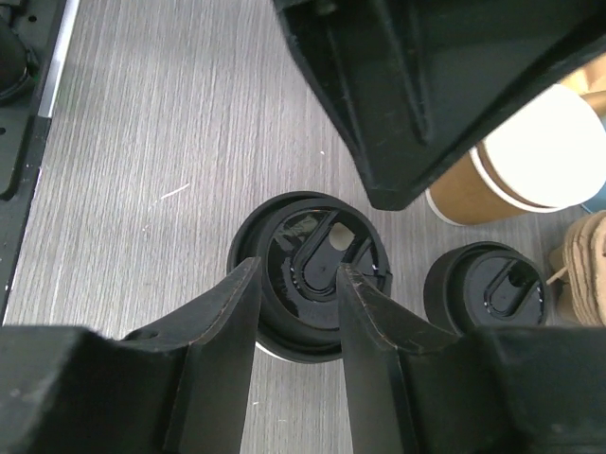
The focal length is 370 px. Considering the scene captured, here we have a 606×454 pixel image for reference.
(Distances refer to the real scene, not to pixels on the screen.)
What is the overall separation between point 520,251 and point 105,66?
0.390 meters

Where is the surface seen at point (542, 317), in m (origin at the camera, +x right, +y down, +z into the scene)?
(0.175, 0.067, 0.270)

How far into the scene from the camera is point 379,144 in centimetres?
11.1

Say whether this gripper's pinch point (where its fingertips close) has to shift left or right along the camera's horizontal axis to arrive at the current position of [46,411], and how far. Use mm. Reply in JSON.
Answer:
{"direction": "left", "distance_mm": 20}

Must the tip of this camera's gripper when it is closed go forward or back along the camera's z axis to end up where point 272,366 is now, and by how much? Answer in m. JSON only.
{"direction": "forward", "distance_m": 0.120}

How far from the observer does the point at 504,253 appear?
27.5cm

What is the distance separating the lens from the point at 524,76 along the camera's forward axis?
78 mm

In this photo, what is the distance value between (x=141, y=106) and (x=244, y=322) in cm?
25.7

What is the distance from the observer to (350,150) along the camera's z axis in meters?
0.117

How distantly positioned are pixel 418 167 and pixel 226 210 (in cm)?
20.5

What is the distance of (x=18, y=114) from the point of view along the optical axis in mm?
276

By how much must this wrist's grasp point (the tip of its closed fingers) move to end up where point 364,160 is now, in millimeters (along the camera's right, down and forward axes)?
(22, -39, -31)

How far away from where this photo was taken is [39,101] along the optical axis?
287 millimetres

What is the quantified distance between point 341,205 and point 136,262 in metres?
0.169

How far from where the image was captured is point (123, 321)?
0.261 metres

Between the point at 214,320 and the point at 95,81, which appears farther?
the point at 95,81

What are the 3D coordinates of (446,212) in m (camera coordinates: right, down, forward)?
(0.117, -0.012, 0.305)

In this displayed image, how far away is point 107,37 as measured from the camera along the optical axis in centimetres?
31.2

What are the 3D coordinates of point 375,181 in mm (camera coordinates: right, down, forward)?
(24, -15, 123)

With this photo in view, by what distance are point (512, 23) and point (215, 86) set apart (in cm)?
28.2

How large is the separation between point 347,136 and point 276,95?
0.234 meters

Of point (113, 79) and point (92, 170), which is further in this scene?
point (113, 79)

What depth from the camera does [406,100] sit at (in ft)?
0.309

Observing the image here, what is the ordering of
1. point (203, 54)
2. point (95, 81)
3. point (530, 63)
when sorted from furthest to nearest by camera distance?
point (203, 54) → point (95, 81) → point (530, 63)

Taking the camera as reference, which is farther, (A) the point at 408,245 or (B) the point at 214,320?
(A) the point at 408,245

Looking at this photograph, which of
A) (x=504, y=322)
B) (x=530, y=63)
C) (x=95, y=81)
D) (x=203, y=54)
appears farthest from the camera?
(x=203, y=54)

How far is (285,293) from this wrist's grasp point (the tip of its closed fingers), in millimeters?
25
